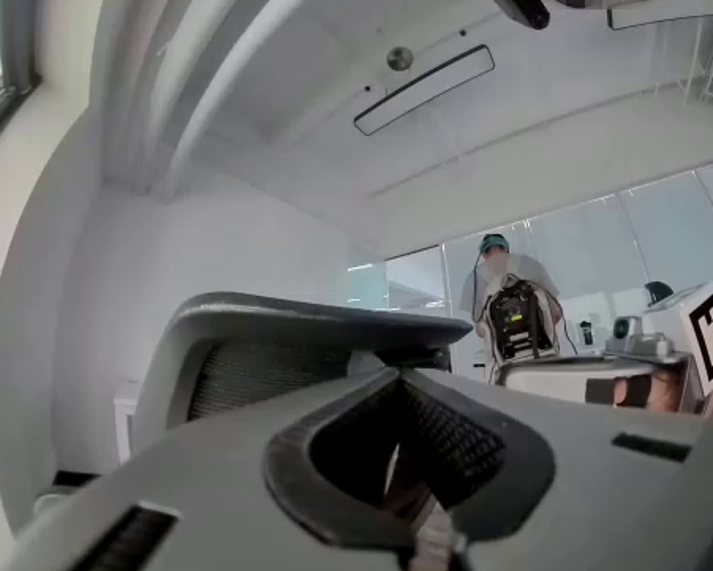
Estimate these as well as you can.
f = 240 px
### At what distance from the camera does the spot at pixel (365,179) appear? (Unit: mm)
About 3163 mm

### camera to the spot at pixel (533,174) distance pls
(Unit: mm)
About 2194 mm

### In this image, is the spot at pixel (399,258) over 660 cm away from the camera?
No

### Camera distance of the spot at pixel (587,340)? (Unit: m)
About 1.944 m

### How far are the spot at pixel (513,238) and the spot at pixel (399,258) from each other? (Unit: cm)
About 164.6 cm

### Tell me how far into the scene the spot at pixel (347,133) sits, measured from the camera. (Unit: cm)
About 253.5 cm

